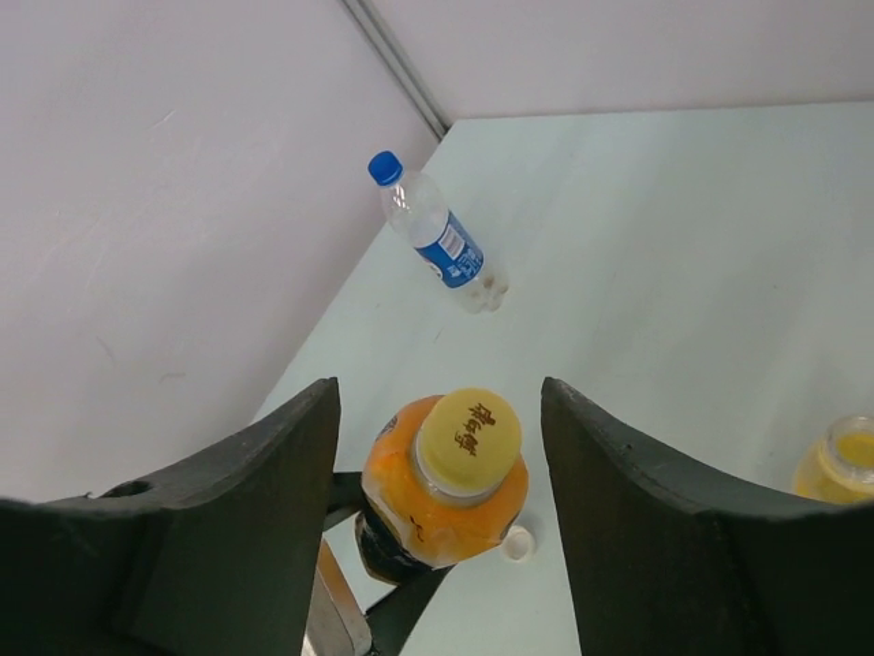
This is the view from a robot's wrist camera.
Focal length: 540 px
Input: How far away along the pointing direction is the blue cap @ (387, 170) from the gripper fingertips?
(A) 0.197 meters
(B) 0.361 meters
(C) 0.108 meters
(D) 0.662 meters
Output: (B) 0.361 meters
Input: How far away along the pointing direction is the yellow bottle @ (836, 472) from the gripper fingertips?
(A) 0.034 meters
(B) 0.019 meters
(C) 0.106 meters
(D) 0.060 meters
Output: (B) 0.019 meters
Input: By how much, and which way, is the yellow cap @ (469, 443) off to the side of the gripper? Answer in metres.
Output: 0.009 meters to the right.
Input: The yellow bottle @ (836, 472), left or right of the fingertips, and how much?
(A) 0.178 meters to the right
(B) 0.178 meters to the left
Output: (A) 0.178 meters to the right
